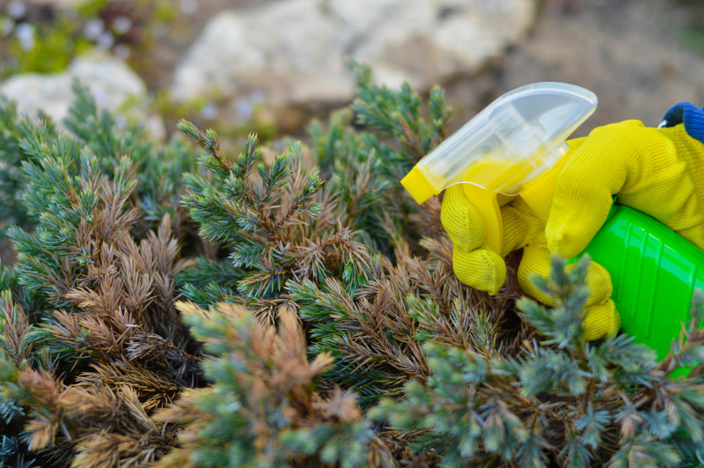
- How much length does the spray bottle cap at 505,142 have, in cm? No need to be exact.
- Approx. 10 cm
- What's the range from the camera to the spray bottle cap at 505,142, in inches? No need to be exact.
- Approx. 12 in
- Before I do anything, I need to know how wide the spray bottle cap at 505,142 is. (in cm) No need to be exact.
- Approx. 4 cm
